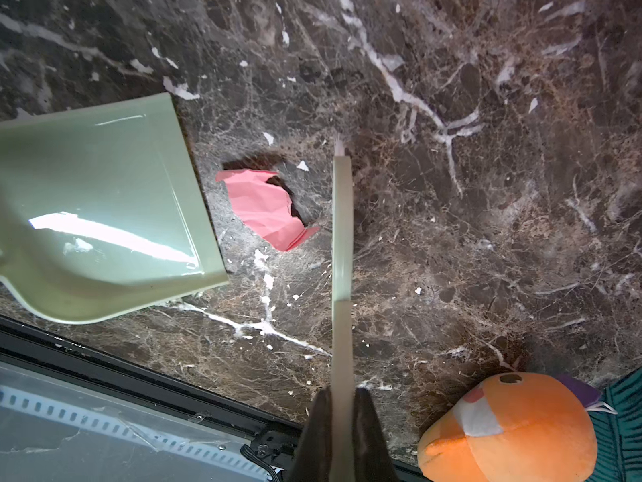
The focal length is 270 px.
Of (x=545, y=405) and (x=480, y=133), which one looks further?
(x=545, y=405)

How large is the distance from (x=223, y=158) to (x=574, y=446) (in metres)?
0.37

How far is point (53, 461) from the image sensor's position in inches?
13.93

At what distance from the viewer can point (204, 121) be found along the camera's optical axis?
0.19 meters

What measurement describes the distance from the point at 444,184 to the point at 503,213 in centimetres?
6.0

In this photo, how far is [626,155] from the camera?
193 mm

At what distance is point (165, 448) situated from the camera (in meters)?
0.35

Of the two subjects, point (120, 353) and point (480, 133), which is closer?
point (480, 133)

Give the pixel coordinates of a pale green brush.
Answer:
[341, 234]

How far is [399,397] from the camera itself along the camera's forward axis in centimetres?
31.8

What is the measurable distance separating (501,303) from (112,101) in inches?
13.72

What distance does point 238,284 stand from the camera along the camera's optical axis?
243mm

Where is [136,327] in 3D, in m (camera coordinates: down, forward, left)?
(0.077, 0.264, 0.172)

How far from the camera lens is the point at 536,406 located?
0.23m

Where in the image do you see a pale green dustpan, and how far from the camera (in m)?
(82, 200), 0.209 m

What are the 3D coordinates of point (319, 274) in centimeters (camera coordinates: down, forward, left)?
(2.8, 23.9, 0.0)

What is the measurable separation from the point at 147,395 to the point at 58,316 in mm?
138

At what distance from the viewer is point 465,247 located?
0.23m

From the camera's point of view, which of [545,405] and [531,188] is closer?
[531,188]
